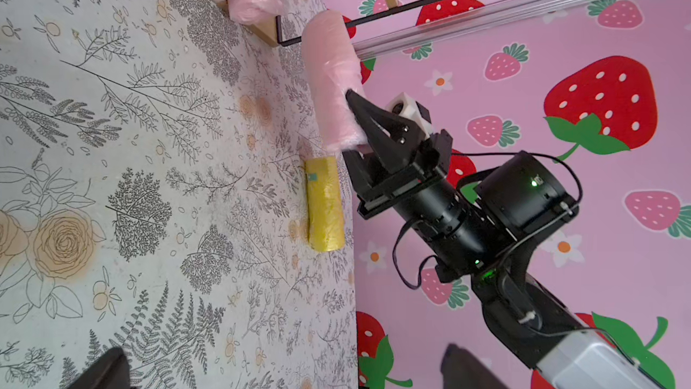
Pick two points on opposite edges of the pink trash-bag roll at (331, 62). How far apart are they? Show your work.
True size ~ 13.3 cm
Edges: (320, 13), (351, 148)
Apparent size = sqrt((351 - 320)**2 + (148 - 13)**2) = 139 px
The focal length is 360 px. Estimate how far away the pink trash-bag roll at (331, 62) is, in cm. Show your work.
Distance = focal length * true size / apparent size = 360 * 13.3 / 139 = 34.4 cm
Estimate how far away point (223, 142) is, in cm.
37.3
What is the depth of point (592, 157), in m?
0.650
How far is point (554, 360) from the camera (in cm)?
30.7
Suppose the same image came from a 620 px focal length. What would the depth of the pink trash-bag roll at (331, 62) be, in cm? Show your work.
Distance = focal length * true size / apparent size = 620 * 13.3 / 139 = 59.3 cm
